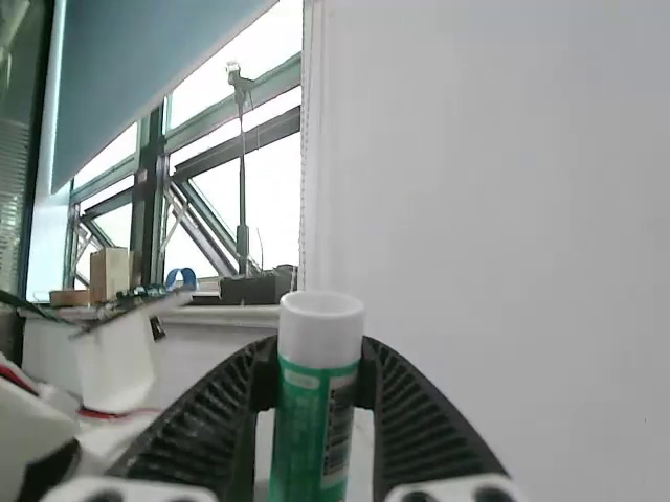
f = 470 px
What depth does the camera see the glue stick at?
11 cm
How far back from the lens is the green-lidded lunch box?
I can't see the green-lidded lunch box here.
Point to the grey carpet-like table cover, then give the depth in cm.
The camera can't see the grey carpet-like table cover from here.
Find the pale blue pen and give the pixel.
I can't tell, because I don't see any pale blue pen.
